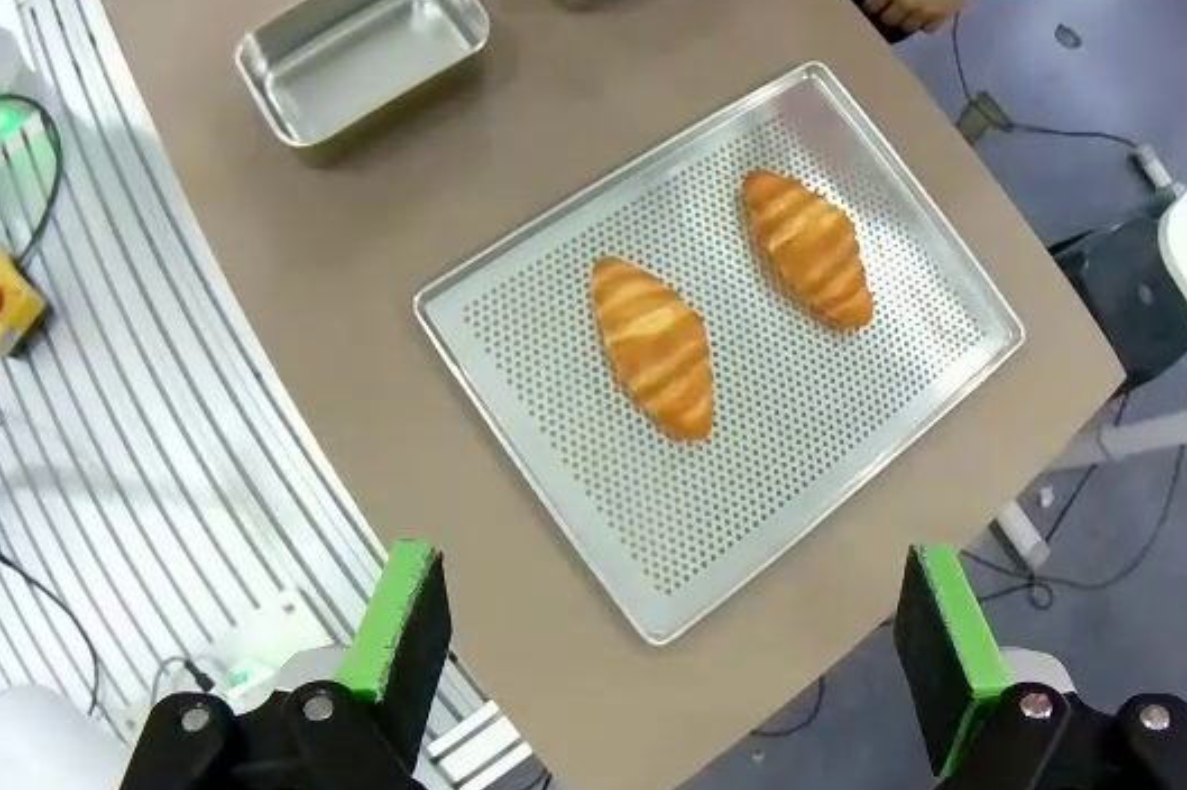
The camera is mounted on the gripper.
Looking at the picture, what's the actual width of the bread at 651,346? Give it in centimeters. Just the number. 7
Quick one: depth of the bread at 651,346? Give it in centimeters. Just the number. 55
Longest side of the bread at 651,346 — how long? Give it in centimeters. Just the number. 13
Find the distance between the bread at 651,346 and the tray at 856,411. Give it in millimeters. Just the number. 179
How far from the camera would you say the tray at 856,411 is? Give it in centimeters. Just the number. 62
